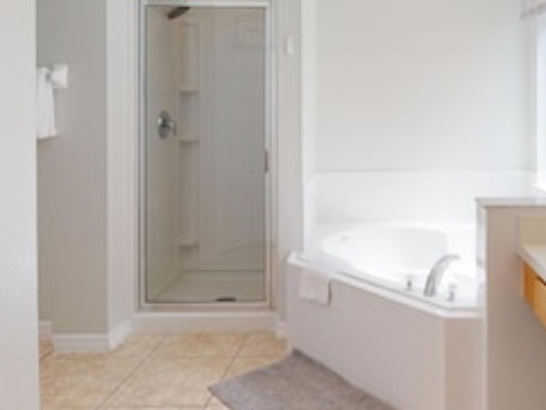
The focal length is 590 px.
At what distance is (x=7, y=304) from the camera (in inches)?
33.6

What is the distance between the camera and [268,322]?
3495 mm

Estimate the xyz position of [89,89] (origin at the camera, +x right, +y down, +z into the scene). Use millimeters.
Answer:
(-917, -608, 3282)

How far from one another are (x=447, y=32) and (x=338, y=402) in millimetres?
2374

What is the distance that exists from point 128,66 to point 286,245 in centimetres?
134

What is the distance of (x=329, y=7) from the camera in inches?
145

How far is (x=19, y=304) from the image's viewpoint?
0.88 meters

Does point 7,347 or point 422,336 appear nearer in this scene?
point 7,347

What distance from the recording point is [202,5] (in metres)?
3.58

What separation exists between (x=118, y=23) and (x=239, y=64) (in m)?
0.68

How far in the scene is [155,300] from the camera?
144 inches

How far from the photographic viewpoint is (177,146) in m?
3.77

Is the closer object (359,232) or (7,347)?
(7,347)

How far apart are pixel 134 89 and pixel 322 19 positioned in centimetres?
122

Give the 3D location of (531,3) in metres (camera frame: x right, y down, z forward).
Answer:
(1.45, -1.13, 3.06)

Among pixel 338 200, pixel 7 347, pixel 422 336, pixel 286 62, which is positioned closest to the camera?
pixel 7 347

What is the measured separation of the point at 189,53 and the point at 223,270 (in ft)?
4.40

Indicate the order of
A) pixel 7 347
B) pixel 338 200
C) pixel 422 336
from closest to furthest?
pixel 7 347
pixel 422 336
pixel 338 200

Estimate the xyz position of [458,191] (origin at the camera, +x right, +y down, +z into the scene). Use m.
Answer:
(1.21, -0.09, 3.64)

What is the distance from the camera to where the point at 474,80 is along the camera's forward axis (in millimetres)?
3597

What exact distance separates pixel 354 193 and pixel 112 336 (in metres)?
1.60

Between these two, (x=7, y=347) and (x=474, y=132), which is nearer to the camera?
(x=7, y=347)

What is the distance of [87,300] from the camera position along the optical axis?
3.35m
